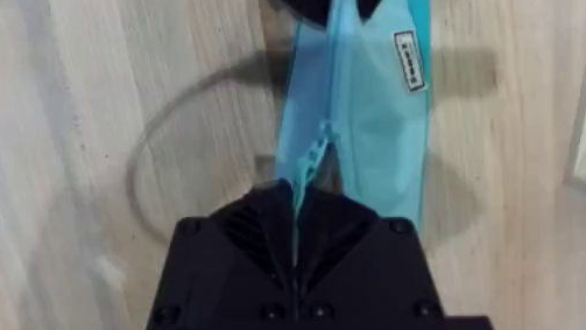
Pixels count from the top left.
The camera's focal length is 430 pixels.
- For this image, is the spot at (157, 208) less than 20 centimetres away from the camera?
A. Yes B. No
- B
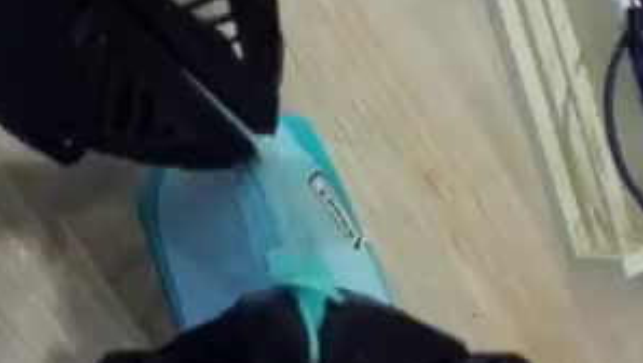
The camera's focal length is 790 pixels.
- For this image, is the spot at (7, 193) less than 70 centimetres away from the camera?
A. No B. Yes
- B
